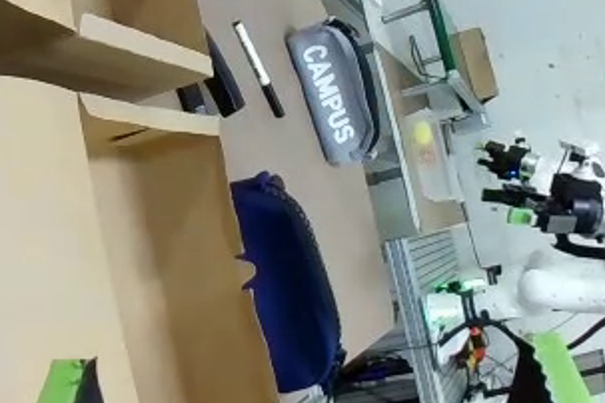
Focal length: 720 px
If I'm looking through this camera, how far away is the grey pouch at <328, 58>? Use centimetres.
105.9

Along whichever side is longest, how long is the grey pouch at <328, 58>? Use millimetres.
215

